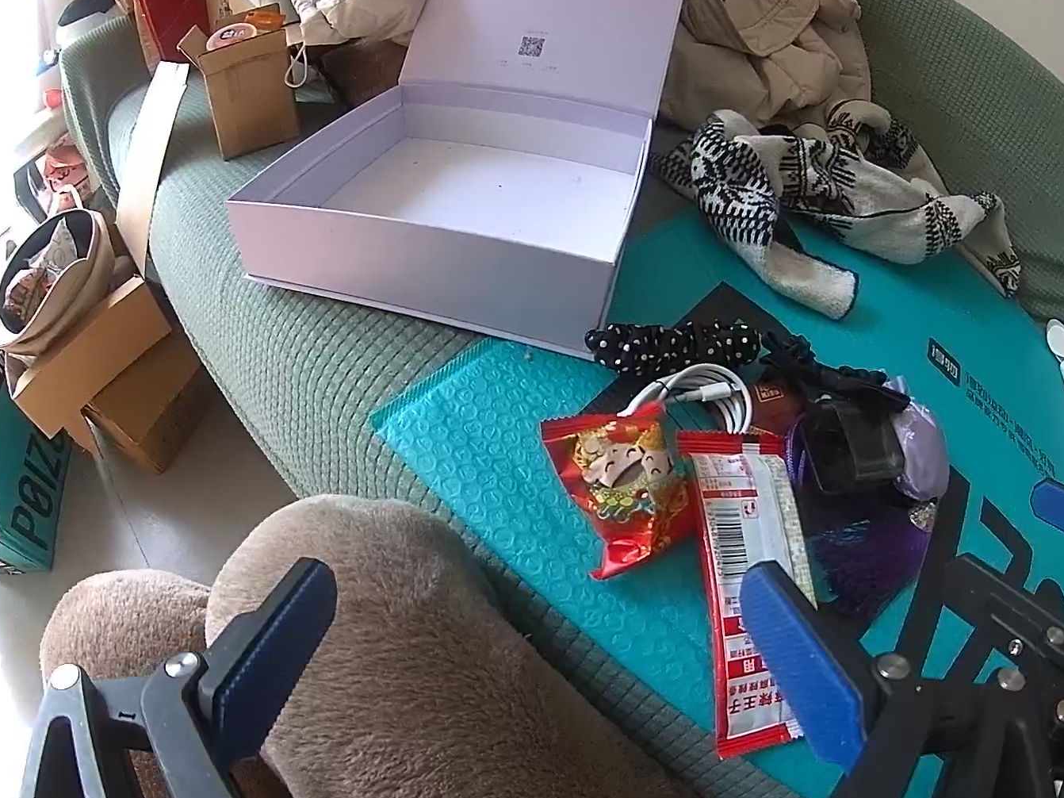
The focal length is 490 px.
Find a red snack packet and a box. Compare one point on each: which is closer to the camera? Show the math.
Red snack packet: pixel (614, 466), depth ≈ 17.7 cm
Box: pixel (473, 197), depth ≈ 32.9 cm
Compare the depths: 17.7 < 32.9
Closer: red snack packet
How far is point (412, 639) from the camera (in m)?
0.135
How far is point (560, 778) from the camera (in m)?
0.128
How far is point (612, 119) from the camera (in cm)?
34.1
